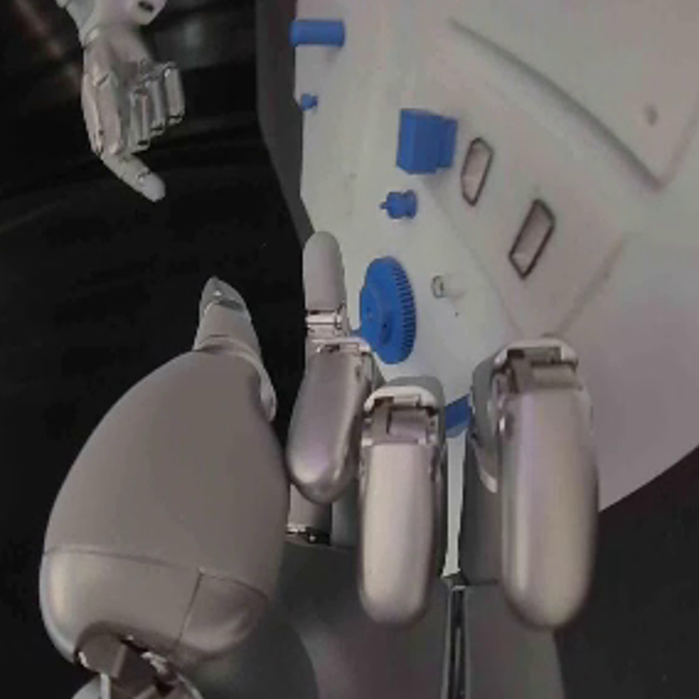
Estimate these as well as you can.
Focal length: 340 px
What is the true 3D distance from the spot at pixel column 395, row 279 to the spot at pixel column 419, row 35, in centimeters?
10.5
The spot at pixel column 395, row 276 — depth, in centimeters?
19.3
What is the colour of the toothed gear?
Blue.
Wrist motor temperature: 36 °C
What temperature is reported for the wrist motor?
The wrist motor temperature is reported as 36 °C.
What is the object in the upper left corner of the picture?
It is a silver robotic hand.
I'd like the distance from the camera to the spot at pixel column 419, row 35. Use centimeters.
13.7
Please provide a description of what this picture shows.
The picture shows a metallic robotic hand in the foreground near a pale surface holding several blue parts, including a toothed gear, with another robotic hand at the upper left against a dark background.
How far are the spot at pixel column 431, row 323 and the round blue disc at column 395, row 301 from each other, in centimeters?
2.6
